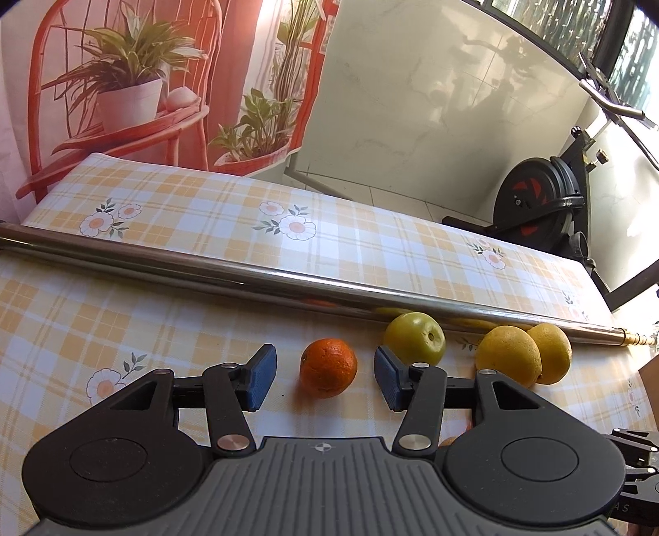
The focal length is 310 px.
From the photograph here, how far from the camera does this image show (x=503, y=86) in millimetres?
1003

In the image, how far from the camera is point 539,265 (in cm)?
41.3

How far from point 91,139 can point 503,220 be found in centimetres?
146.4

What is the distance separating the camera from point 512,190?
1.16 m

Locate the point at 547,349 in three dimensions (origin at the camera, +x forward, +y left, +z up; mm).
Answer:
(222, -204, -64)

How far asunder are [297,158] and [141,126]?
836 mm

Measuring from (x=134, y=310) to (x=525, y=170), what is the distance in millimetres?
1446

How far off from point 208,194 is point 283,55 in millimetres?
638

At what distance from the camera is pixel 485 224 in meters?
1.48

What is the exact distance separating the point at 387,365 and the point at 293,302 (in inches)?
5.00

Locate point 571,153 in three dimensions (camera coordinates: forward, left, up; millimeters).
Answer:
(824, -957, 481)

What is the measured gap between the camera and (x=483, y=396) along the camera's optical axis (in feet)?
0.24

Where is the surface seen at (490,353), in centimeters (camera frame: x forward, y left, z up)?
(21.8, -13.5, -6.0)

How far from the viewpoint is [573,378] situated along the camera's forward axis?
0.26m

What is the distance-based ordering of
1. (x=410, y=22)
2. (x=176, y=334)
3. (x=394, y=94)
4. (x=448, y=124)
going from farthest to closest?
(x=448, y=124)
(x=394, y=94)
(x=410, y=22)
(x=176, y=334)

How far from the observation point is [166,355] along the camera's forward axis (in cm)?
18.9

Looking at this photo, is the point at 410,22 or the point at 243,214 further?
the point at 410,22

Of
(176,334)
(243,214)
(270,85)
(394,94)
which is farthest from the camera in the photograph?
(394,94)

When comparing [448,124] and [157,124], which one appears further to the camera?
[448,124]

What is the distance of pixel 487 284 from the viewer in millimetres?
336

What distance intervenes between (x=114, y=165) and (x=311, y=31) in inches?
29.19

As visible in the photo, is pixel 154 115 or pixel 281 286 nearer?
pixel 281 286

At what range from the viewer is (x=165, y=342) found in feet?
0.64
